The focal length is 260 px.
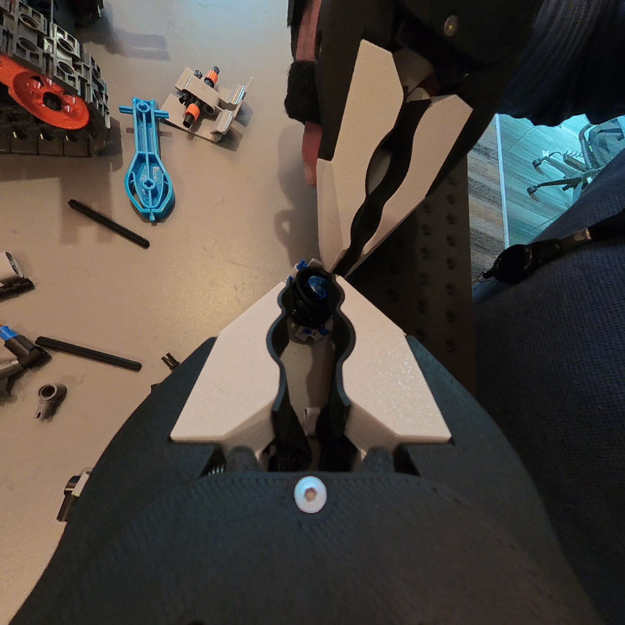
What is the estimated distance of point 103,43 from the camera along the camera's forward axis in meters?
0.192

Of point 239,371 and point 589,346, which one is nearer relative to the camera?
point 239,371

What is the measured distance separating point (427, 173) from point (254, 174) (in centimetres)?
12.5

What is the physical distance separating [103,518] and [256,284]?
135 millimetres

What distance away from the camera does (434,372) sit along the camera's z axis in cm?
8.0

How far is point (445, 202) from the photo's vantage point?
21.7cm

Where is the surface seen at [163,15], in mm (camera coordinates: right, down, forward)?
(-123, -246, 216)

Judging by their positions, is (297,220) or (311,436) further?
(297,220)

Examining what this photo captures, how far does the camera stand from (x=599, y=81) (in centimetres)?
22.1

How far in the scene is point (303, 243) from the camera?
0.627 feet

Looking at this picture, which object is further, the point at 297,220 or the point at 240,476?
the point at 297,220

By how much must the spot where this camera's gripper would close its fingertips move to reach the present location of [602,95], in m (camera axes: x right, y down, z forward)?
(0.250, -0.172, 0.075)

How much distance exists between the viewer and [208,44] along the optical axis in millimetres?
221

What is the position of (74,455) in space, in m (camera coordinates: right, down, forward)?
(-0.111, 0.066, 0.122)

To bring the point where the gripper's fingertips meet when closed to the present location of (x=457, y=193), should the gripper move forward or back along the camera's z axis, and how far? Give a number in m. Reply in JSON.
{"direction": "forward", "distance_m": 0.074}

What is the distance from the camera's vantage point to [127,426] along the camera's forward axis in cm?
6.5

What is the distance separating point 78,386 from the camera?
130 millimetres

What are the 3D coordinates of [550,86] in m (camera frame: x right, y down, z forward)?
(0.210, -0.199, 0.231)

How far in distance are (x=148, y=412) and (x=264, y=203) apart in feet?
0.533

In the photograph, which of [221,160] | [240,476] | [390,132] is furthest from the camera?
[221,160]

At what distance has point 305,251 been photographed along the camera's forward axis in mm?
190

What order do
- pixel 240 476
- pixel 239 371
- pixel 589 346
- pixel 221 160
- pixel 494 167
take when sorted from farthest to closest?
pixel 494 167 > pixel 221 160 > pixel 589 346 > pixel 239 371 > pixel 240 476

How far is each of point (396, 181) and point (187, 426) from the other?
13.9 cm

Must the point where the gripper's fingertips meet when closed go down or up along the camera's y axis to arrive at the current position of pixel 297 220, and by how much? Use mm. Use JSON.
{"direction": "up", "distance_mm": 53}

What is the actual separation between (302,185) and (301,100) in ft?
0.280

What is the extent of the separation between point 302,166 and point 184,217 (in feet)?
0.337

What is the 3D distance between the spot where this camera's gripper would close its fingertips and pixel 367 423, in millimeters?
97
